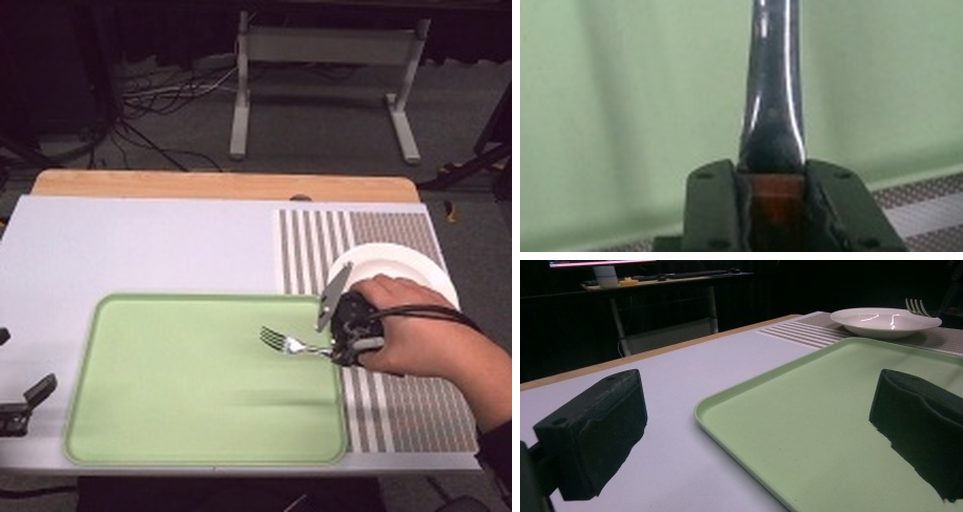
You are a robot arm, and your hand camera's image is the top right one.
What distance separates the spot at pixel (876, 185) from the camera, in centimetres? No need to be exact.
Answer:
18cm
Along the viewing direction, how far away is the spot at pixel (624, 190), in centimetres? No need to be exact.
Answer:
18cm
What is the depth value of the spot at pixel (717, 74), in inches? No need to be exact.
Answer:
7in
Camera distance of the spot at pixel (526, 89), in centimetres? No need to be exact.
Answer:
18cm
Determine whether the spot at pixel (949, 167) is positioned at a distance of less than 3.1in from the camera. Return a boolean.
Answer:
False
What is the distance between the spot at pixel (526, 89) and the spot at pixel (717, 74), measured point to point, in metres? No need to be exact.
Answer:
0.06m
